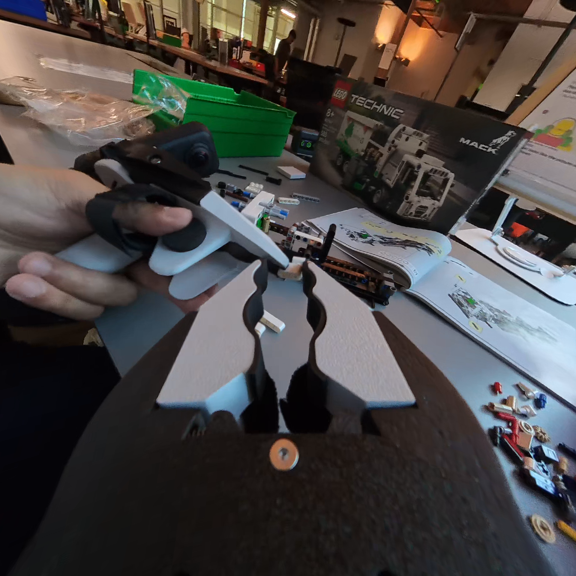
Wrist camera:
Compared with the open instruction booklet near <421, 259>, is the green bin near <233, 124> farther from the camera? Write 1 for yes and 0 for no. 1
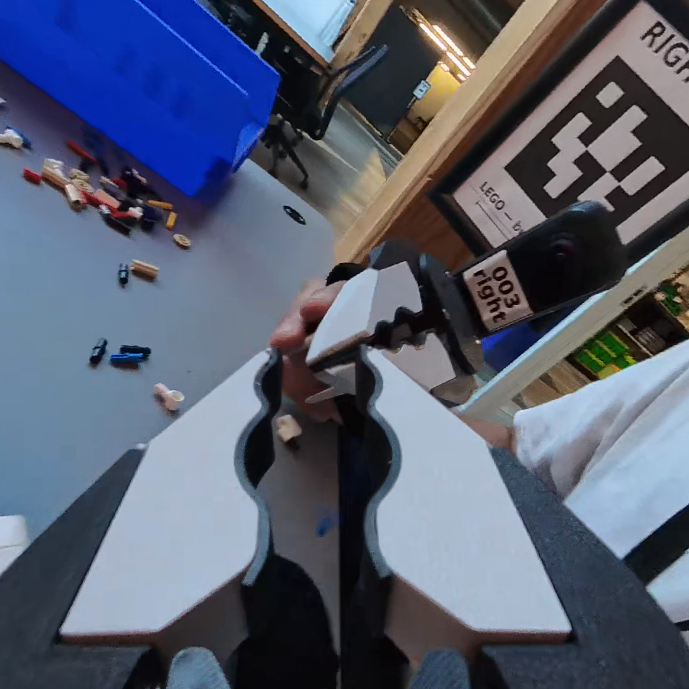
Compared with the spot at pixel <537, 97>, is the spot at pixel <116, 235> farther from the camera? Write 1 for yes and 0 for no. 0
